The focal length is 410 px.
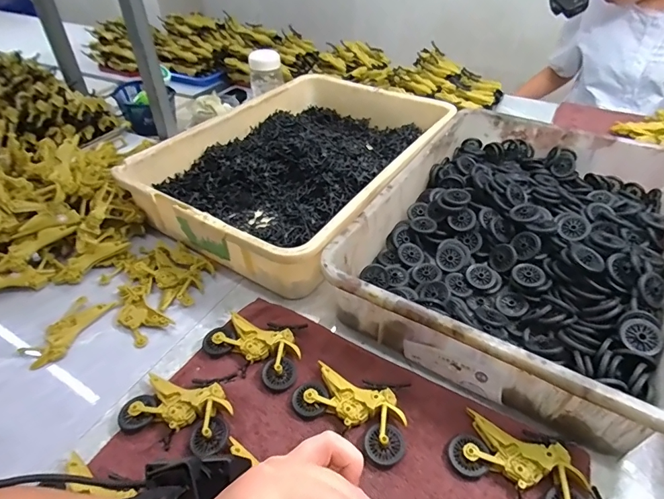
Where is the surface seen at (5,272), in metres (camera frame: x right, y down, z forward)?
(-0.431, 0.031, 0.536)

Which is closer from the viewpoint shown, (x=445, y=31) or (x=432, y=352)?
(x=432, y=352)

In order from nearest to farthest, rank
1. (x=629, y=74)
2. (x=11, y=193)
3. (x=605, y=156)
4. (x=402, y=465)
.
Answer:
(x=402, y=465)
(x=11, y=193)
(x=605, y=156)
(x=629, y=74)

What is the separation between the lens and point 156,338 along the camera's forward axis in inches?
19.38

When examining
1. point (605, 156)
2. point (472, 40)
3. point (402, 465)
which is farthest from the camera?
point (472, 40)

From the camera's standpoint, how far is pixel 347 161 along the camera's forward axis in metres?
0.678

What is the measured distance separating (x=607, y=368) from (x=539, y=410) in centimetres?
7.6

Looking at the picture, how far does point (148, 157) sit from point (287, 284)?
0.323 meters

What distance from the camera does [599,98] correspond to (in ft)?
3.471

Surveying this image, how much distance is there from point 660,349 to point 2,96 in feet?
3.580

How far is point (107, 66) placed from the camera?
1174 mm

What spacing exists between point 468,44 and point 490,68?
201 millimetres

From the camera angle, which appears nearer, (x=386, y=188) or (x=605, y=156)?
(x=386, y=188)

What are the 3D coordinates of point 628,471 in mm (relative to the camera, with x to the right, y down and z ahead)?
(274, 204, 375)

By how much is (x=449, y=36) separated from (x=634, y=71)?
1.450m

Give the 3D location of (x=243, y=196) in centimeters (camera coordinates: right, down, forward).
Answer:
(-14.8, -8.9, 68.2)

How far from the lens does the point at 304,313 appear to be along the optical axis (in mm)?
517

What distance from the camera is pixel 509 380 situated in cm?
39.5

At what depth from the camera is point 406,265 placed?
0.554 meters

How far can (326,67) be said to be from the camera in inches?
38.71

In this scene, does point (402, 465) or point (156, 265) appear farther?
point (156, 265)

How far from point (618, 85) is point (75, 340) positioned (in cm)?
126.1

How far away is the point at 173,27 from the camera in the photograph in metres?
1.123
